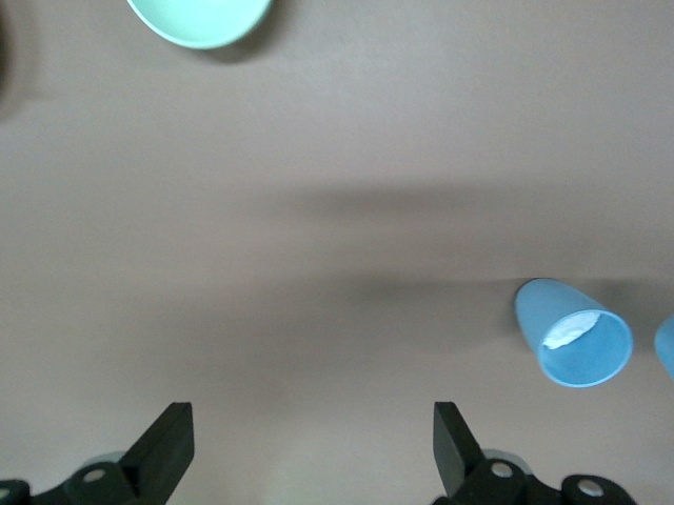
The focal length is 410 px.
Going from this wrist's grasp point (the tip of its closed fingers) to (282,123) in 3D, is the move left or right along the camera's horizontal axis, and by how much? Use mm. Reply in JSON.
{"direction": "left", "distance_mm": 47}

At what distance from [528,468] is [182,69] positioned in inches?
24.47

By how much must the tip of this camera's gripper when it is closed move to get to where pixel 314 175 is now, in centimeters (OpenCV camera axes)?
(-1.6, -14.7, 25.6)

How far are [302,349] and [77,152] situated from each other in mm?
328

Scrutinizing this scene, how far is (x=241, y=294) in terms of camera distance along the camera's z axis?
1.541 ft

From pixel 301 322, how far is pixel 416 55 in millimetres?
305

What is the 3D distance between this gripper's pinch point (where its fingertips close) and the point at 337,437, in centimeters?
40.4

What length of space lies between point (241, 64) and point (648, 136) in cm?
39.6

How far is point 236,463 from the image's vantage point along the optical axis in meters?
0.556

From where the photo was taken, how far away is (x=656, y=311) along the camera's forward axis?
44.6 centimetres

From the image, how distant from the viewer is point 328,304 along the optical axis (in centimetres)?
46.7

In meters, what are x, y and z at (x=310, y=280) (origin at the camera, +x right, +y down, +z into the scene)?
(-0.034, 0.026, 0.459)

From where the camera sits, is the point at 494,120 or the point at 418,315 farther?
the point at 418,315

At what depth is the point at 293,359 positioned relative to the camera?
494mm

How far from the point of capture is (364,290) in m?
0.459

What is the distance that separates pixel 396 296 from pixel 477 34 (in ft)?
0.887

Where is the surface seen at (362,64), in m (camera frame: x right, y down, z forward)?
(0.021, -0.182, 0.383)

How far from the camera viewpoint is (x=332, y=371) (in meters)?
0.497

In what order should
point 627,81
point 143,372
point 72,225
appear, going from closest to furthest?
point 627,81 → point 72,225 → point 143,372

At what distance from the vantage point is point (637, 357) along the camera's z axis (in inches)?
18.31

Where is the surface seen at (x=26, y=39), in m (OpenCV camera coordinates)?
(-0.305, -0.212, 0.395)

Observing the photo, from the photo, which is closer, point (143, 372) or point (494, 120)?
point (494, 120)

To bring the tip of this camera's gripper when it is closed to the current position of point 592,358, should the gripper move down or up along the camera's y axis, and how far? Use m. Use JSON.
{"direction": "down", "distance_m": 0.032}

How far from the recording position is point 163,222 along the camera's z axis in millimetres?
447

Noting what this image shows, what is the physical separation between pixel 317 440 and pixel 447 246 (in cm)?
30.6

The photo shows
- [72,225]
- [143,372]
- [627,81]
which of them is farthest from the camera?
[143,372]

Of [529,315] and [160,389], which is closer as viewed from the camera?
[529,315]
